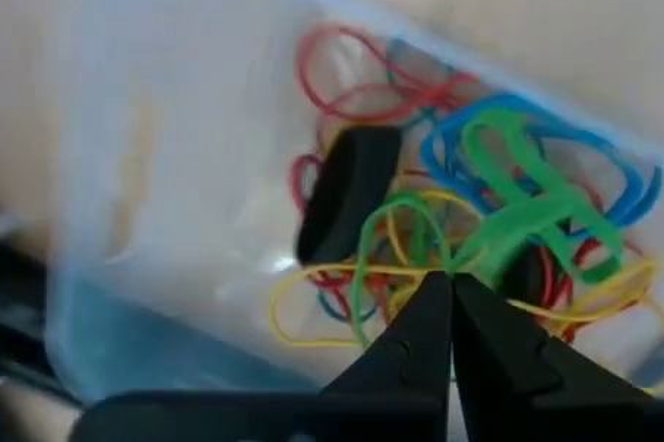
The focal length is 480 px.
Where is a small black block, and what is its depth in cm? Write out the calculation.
Pixel: (345, 192)
Edge pixels: (316, 264), (377, 124)
Apparent size = sqrt((377 - 316)^2 + (264 - 124)^2) = 153 px
Actual size: about 5.7 cm
Distance = focal length * actual size / apparent size = 480 * 5.7 / 153 = 17.9 cm
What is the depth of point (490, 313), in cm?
8.2
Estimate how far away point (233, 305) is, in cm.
22.9
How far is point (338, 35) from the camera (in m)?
0.16
